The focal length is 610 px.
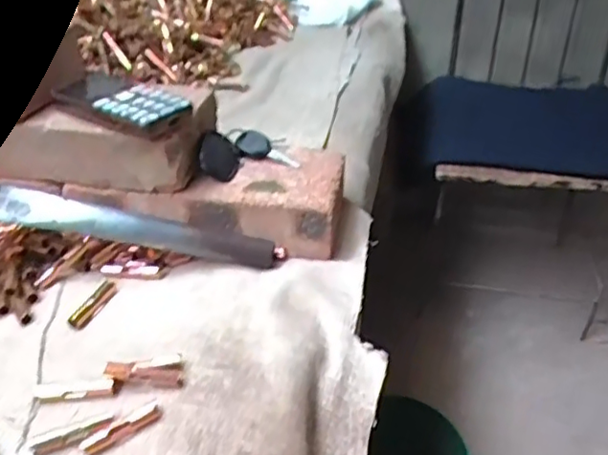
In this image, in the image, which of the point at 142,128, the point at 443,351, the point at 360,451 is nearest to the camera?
the point at 360,451

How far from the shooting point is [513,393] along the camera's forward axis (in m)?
1.107

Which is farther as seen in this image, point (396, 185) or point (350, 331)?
point (396, 185)

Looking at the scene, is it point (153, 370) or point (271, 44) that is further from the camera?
point (271, 44)

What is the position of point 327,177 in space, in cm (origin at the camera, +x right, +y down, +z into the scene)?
(2.0, -4.2, 50.9)

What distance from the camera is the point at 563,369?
112.0cm

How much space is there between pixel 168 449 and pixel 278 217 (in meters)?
0.199

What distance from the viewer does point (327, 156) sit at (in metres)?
0.539

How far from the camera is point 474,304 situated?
3.731 ft

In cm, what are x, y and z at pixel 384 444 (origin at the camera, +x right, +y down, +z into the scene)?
(11.1, 29.9, 83.4)

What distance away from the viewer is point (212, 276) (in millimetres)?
462

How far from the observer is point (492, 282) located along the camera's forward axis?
1428 millimetres

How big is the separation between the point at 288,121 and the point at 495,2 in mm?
328

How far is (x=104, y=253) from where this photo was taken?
482mm

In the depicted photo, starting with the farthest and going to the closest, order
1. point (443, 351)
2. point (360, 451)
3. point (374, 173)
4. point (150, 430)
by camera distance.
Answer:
point (443, 351), point (374, 173), point (360, 451), point (150, 430)

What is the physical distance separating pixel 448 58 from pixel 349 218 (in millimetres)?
623

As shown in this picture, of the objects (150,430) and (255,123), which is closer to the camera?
(150,430)

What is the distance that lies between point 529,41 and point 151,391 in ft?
2.459

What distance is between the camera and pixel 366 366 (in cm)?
43.3

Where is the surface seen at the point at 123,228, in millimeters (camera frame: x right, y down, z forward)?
(-135, 1, 453)

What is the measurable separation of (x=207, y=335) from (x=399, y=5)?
2.453ft

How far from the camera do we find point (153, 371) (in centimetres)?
37.5
